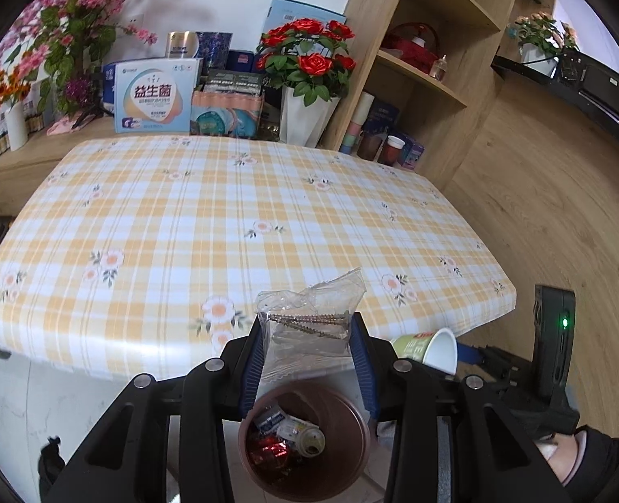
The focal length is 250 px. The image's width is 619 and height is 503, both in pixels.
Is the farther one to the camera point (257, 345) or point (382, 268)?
point (382, 268)

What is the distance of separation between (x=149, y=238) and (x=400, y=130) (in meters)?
1.04

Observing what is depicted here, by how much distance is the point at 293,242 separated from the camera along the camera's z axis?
1.279 ft

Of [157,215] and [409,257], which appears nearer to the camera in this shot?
[157,215]

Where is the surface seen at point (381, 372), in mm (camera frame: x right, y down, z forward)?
(24, 40, 74)

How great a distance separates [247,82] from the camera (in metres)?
0.64

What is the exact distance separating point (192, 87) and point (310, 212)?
525mm

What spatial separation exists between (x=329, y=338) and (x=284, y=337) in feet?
0.08

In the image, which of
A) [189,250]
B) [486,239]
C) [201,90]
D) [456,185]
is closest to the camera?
[189,250]

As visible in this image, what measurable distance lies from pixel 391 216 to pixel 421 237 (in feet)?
0.28

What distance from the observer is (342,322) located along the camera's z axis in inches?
4.91

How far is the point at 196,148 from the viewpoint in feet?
1.71

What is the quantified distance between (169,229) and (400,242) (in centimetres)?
42.4

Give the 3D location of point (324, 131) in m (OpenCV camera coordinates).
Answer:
(0.050, -0.404, 0.774)

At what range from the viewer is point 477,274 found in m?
0.51

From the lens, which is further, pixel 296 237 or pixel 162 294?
pixel 296 237

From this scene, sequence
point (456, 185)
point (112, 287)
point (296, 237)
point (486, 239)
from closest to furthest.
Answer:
point (112, 287)
point (296, 237)
point (486, 239)
point (456, 185)

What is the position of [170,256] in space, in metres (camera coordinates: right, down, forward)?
(-0.188, 0.007, 0.300)

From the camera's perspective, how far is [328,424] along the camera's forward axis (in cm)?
54.1

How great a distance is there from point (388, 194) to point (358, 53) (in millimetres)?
444

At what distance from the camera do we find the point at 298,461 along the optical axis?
0.47 metres

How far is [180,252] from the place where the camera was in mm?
311

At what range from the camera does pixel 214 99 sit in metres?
0.54
